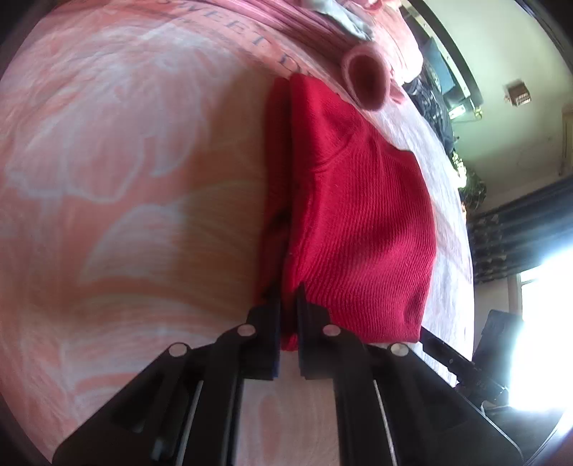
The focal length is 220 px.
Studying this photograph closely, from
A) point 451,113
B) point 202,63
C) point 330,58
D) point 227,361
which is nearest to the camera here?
point 227,361

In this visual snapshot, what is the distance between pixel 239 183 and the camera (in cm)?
14.3

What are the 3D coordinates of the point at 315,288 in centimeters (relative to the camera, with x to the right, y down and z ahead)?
(1.7, 3.2, 13.0)

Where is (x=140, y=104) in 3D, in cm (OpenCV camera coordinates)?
(-10.0, -8.8, 10.4)

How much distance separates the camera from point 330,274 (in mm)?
137

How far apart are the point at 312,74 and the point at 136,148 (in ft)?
0.870

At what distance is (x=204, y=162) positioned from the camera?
0.129 metres

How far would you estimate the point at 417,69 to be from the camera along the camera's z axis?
61.0 cm

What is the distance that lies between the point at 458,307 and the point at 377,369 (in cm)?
62.0

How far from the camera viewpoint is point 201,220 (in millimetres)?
120

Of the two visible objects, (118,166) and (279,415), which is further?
(279,415)

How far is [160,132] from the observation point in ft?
0.367

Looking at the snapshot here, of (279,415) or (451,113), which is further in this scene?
(451,113)

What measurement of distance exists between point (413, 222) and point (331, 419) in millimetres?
207

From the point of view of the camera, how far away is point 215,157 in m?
0.135

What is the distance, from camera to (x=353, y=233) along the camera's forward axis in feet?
0.509

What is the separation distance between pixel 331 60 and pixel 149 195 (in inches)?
16.12

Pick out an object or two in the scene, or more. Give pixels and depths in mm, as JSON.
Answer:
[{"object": "red knit garment", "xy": [358, 222], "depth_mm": 159}]
